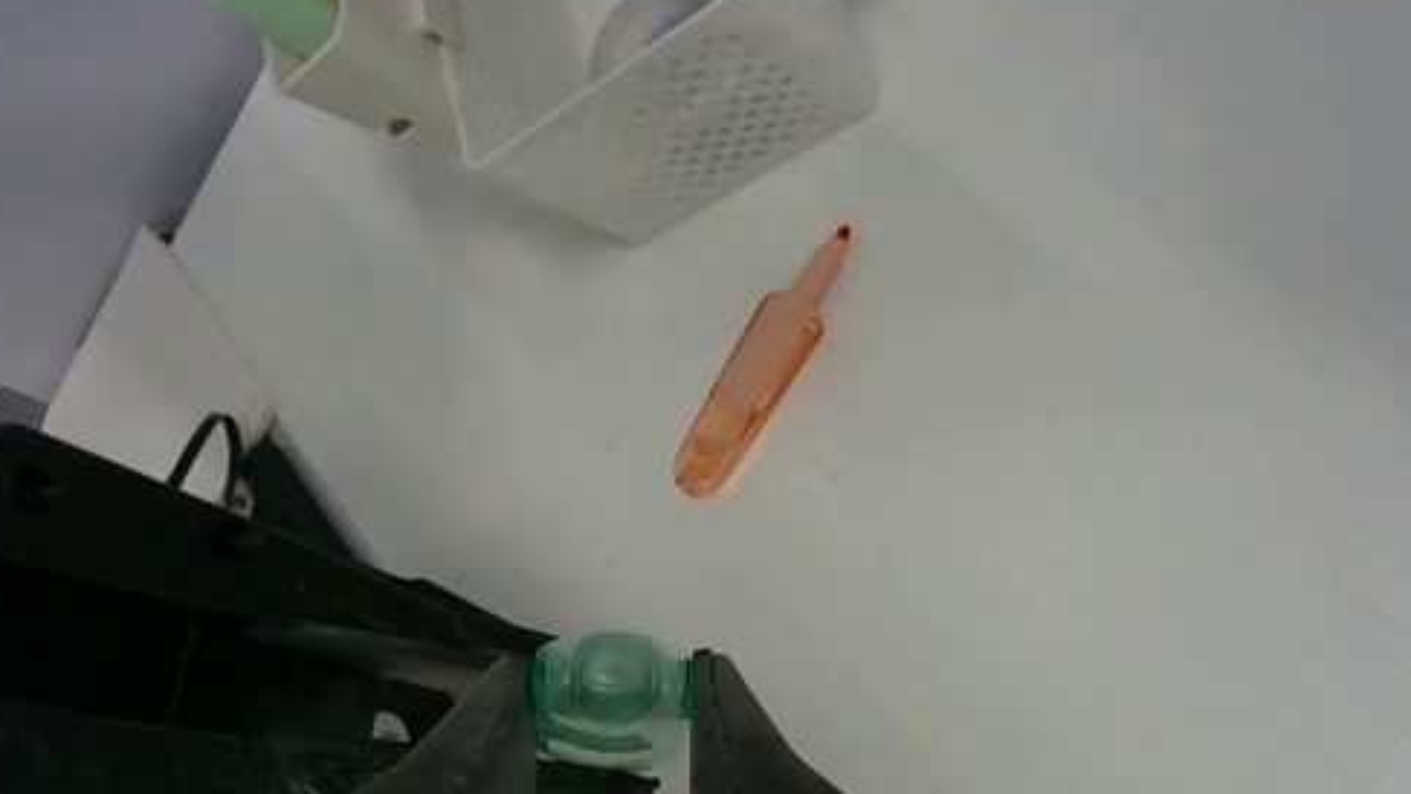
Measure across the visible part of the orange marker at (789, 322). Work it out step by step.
Real span: about 11.8 cm
Edge pixels: (686, 494), (847, 226)
Span in the image = sqrt((847 - 686)^2 + (494 - 226)^2) = 313 px
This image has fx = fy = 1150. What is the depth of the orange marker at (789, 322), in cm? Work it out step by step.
Distance from the camera = focal length * real span / span in the image = 1150 * 11.8 / 313 = 43.4 cm
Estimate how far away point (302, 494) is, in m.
0.588
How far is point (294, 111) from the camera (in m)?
0.624
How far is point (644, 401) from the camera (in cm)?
47.6
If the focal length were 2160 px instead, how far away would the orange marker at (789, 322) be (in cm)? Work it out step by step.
Distance from the camera = focal length * real span / span in the image = 2160 * 11.8 / 313 = 81.4 cm
